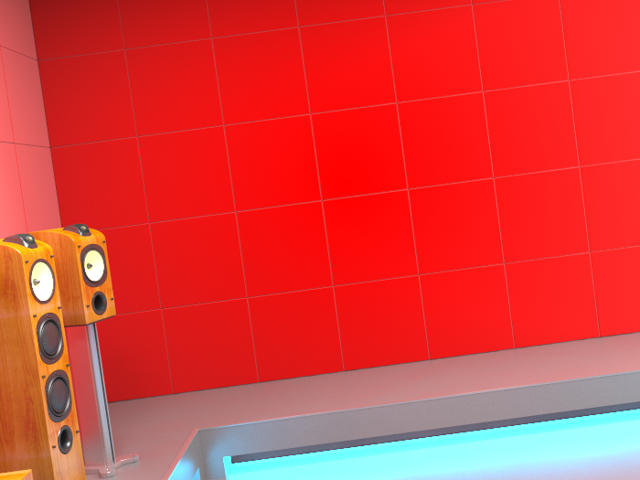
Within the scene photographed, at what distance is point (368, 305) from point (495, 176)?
1.05m

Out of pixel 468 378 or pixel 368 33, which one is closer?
pixel 468 378

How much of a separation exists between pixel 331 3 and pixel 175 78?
0.99m

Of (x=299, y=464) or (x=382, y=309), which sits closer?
(x=299, y=464)

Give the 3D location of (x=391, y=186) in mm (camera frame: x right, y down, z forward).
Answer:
(414, -311, 4647)

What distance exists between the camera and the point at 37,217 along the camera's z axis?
14.4 ft

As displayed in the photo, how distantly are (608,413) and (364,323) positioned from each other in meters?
1.42

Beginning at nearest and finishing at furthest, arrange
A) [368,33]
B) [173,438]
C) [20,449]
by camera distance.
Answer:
[20,449]
[173,438]
[368,33]

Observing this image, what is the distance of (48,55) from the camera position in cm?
466

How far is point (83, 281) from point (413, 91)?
218 cm

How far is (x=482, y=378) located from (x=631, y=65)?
201 cm

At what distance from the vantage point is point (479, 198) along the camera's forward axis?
463 cm

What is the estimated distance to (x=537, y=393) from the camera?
12.8ft

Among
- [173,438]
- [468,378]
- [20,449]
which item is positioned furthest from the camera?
[468,378]

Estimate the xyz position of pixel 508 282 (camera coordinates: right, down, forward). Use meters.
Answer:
(1.09, 0.25, 4.66)

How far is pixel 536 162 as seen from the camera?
4610 millimetres

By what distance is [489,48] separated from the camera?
15.0 feet

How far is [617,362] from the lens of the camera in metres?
4.07

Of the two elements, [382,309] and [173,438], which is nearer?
[173,438]

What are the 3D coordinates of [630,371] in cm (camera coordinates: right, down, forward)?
(150, 64, 387)

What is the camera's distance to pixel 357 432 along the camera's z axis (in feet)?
12.9

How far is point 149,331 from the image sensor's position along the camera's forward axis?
4750mm

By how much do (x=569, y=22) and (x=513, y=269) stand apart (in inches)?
57.2
